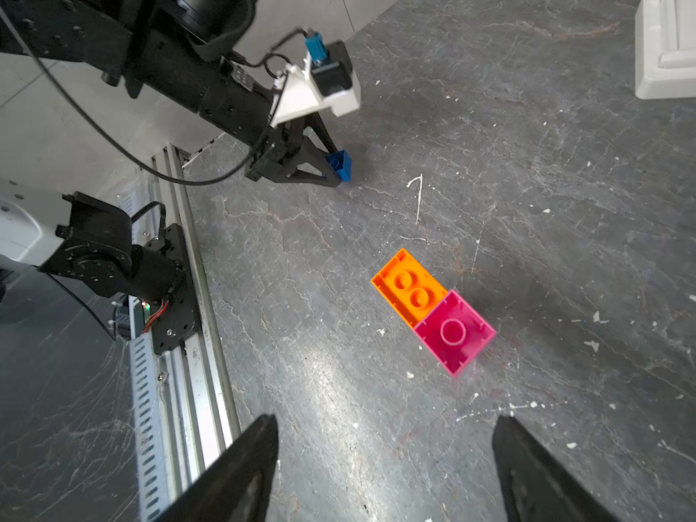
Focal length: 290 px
Q: Would a small pan to the right move the pink square brick at (453,330) closer to the edge of the picture?
A: no
Q: In a left-right mirrored copy of this photo, which side shows the pink square brick at (453,330), left or right?
A: left
